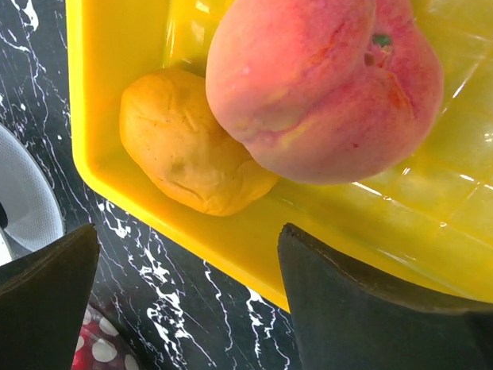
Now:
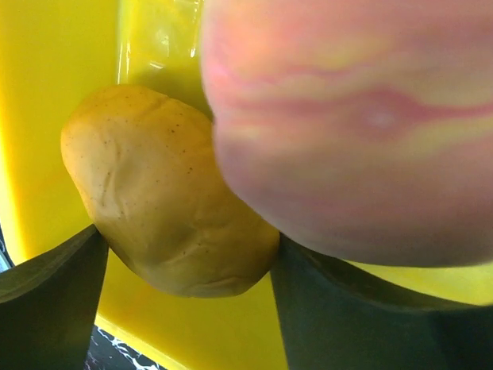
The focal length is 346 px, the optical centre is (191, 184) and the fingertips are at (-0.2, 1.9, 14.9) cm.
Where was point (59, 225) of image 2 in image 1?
[114, 141]
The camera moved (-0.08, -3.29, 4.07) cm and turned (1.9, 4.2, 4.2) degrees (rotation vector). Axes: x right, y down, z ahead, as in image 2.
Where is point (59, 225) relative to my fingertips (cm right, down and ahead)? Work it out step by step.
Match in image 1: (114, 141)
Lens distortion: small
Corrected for the turn = (114, 141) rotated by (-1.9, -4.2, -4.2) degrees = (85, 159)
Disparity in y = 159 - 225 = -66 px
Pixels from centre = 159 - 184 = -25 px
Depth = (focal length * move down - pixels from centre * move ahead) / disparity = (346 * (-3.29) - (-25) * 4.07) / (-66) = (-1138.34 - (-101.75)) / (-66) = -1036.59 / (-66) = 15.7 cm
Right of the camera = (x - centre x) * depth / focal length = (59 - 191) * 15.7 / 346 = -6.0 cm
Down from the camera = (y - centre y) * depth / focal length = (225 - 184) * 15.7 / 346 = 1.9 cm
From the fingertips = (right, down, depth) - fingertips = (-6.0, 1.9, 15.7) - (-0.2, 1.9, 14.9) = (-5.8, 0.0, 0.8) cm
Between the fingers? no
